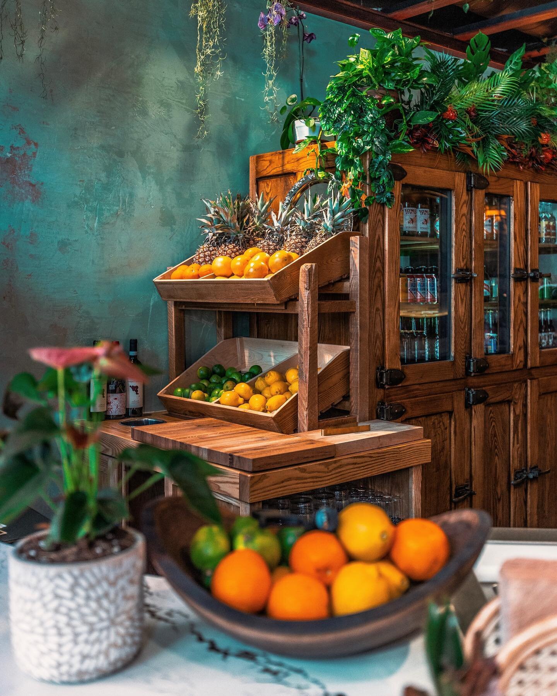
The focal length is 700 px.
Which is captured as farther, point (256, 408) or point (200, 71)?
point (200, 71)

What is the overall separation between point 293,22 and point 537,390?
87.0 inches

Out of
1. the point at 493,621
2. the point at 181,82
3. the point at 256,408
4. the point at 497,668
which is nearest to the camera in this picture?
the point at 497,668

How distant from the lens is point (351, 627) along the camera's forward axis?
780mm

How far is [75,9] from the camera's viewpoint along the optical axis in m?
2.71

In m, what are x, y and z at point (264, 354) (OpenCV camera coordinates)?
(-0.06, 0.03, 3.08)

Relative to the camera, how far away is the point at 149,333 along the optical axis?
3043 mm

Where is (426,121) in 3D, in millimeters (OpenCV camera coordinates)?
(588, -896, 2762)

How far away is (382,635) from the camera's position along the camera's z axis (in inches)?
31.5

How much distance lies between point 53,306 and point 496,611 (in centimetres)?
230

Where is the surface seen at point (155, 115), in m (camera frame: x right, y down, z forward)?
(-0.53, -0.99, 2.98)

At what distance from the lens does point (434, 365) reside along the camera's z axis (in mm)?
3055

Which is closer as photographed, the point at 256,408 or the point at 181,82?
the point at 256,408

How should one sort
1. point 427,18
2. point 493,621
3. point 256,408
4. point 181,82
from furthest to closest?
point 427,18, point 181,82, point 256,408, point 493,621

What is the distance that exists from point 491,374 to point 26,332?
2127 millimetres

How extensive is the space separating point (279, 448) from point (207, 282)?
822 mm

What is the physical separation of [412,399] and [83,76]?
6.15 ft

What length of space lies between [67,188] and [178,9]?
0.97 meters

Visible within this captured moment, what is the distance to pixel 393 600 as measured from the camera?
0.81 m

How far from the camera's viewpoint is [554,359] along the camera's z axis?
376 centimetres

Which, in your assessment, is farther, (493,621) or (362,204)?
(362,204)

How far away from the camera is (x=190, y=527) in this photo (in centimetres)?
100

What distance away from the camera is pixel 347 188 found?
2.74 metres
